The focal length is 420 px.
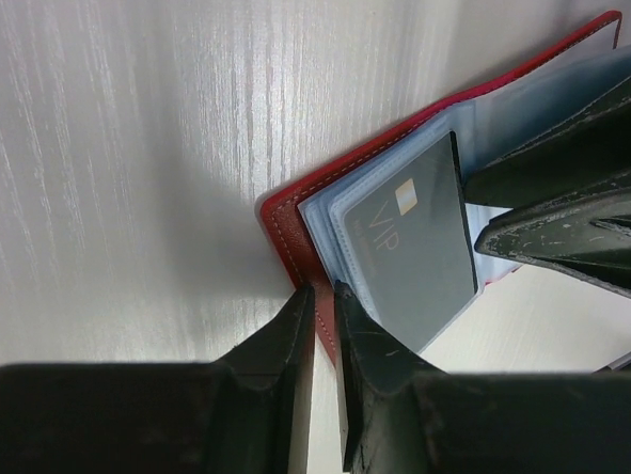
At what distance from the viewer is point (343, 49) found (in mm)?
118

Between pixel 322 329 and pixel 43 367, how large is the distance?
0.132m

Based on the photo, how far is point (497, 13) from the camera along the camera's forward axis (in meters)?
0.138

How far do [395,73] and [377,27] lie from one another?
0.051 feet

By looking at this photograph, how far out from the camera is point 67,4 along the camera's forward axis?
0.084 m

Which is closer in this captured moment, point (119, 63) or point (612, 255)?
point (119, 63)

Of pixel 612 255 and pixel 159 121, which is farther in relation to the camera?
pixel 612 255

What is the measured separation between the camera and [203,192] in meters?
0.117

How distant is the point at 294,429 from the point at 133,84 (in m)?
0.082

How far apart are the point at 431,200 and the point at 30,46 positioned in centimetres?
12.3

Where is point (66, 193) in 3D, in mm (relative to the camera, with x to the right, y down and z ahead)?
(-60, -10, 100)

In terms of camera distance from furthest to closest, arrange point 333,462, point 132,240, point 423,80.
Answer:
point 333,462
point 423,80
point 132,240

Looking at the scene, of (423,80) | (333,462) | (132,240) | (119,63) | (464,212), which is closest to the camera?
(119,63)

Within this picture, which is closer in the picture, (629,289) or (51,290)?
(51,290)

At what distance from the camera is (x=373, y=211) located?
13.8 cm

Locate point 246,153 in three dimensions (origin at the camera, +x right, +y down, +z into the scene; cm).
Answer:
(-1.9, -2.4, 11.8)

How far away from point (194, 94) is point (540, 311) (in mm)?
248

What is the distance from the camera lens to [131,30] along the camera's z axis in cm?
9.2

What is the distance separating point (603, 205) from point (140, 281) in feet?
0.453

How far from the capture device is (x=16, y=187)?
95 mm

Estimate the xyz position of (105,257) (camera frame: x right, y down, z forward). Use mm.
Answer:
(-56, 6, 112)

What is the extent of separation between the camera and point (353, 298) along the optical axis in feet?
0.413

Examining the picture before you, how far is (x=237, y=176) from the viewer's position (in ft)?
0.392
